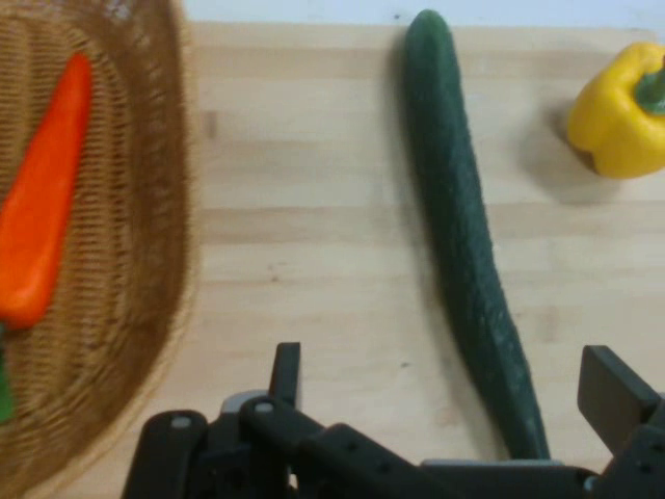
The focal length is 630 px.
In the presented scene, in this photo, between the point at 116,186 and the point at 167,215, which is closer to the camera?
the point at 167,215

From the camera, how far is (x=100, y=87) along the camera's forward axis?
415mm

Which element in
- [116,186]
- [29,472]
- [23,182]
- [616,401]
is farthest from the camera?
[116,186]

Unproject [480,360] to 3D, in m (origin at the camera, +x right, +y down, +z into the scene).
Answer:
(0.090, 0.068, 0.386)

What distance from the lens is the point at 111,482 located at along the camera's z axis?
1.167 feet

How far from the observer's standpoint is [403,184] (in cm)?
43.1

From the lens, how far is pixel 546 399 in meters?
0.402

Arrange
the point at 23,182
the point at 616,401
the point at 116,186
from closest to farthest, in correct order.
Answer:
1. the point at 616,401
2. the point at 23,182
3. the point at 116,186

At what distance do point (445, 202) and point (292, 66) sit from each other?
14.9cm

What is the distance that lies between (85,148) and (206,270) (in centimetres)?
10.9

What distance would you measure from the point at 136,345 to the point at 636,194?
354mm

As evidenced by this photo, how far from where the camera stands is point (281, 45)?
1.467 ft

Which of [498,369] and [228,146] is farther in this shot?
[228,146]

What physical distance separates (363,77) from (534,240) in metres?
0.166

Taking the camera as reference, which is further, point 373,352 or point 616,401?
point 373,352

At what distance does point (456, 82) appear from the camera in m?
0.413

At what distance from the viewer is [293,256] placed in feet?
1.335

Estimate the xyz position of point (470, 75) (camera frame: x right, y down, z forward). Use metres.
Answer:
(0.100, -0.127, 0.461)

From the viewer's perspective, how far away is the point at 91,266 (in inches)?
15.08

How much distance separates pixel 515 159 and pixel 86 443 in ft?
1.074

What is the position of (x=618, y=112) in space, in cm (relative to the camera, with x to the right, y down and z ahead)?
(17.8, -8.5, 39.5)

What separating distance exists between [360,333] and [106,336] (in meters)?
0.153

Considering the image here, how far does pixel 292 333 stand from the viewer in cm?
39.3
